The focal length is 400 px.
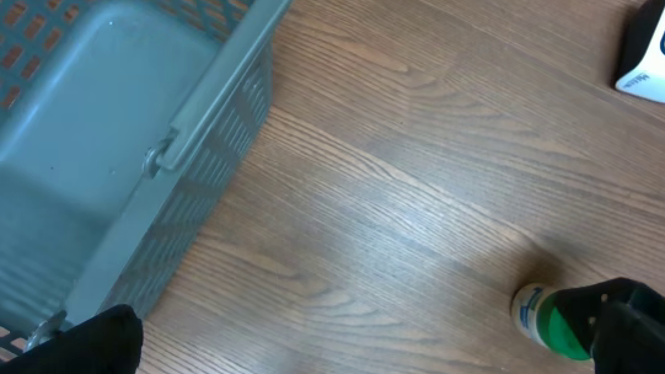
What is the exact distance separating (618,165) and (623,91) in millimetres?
99

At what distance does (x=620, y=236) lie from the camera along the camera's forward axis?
0.478 metres

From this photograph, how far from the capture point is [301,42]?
0.493 meters

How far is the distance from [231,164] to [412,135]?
0.216 m

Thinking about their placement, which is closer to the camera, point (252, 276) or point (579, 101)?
point (252, 276)

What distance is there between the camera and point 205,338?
17.90 inches

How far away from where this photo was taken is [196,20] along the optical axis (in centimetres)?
45.3

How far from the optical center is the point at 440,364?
1.501 feet

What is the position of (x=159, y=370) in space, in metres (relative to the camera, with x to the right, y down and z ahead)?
(-0.191, 0.203, 0.450)

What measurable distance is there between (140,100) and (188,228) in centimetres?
19.0

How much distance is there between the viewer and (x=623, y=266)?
474mm

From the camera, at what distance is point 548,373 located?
18.07 inches

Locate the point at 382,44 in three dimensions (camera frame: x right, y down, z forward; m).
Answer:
(0.063, -0.177, 0.496)

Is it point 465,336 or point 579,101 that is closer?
point 465,336

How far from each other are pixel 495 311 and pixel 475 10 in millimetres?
380

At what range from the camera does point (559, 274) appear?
47.1cm

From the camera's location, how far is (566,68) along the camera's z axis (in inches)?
19.64

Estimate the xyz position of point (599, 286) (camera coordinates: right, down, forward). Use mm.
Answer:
(222, 82, 317)

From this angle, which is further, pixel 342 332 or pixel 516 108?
pixel 516 108

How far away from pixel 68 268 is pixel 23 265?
4.6 centimetres

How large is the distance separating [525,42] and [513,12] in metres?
0.042
